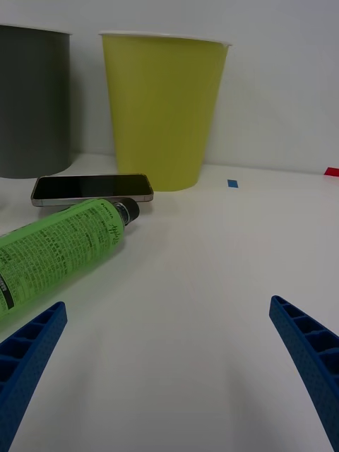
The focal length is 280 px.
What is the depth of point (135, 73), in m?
0.382
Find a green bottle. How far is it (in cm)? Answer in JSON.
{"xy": [28, 263], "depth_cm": 22.8}
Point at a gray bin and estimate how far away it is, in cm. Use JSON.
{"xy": [34, 75], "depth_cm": 41.9}
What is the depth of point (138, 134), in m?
0.437
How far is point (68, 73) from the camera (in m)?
0.481
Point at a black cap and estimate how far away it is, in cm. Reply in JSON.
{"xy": [131, 206], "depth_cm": 34.3}
